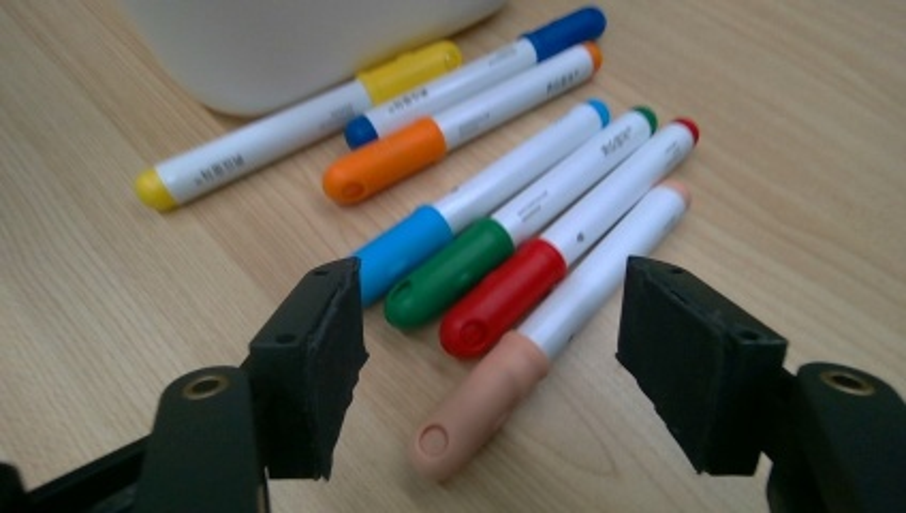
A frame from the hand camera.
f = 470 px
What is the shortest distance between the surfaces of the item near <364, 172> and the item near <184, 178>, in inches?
0.8
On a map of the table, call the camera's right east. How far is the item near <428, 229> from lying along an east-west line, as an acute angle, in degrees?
41
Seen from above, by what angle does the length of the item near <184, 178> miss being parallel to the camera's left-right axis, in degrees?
36
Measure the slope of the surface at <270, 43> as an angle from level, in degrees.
89
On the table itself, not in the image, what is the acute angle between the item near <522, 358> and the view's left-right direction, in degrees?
46
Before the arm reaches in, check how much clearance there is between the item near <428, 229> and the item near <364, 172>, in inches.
0.6
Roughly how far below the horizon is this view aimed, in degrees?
62
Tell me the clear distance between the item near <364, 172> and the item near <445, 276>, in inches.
1.1
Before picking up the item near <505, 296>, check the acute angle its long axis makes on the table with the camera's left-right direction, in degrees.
43
